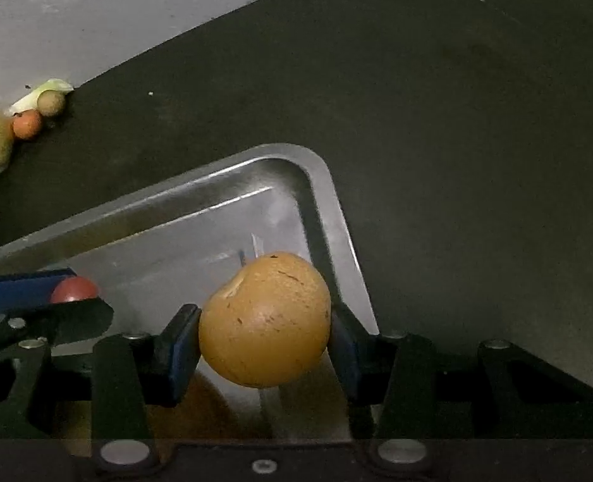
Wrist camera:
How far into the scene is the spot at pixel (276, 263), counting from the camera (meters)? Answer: 0.125 meters
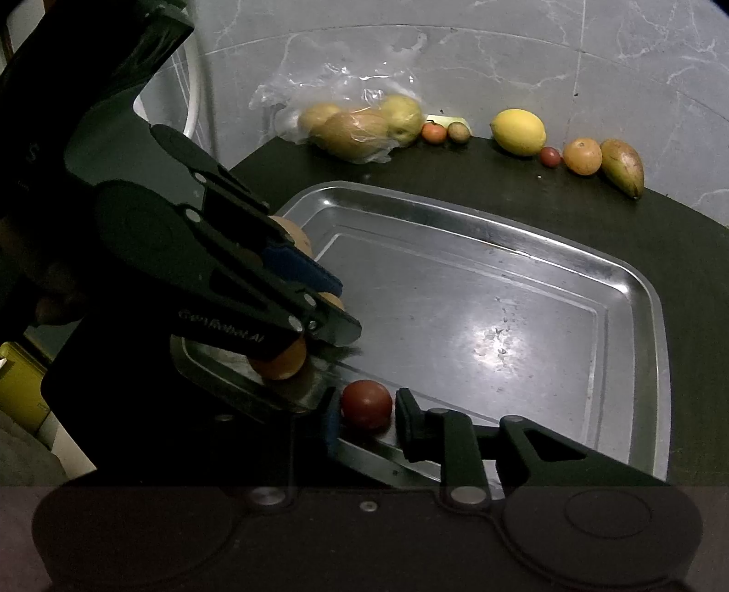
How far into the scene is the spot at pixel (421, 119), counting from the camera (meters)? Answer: 0.358 meters
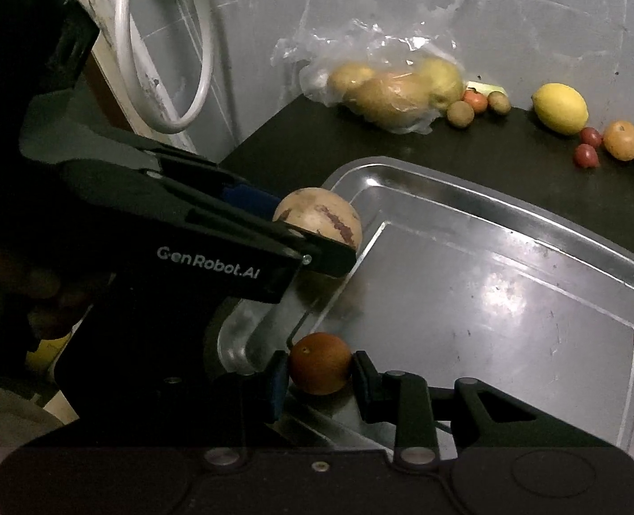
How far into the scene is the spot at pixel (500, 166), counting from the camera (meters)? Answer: 0.257 meters
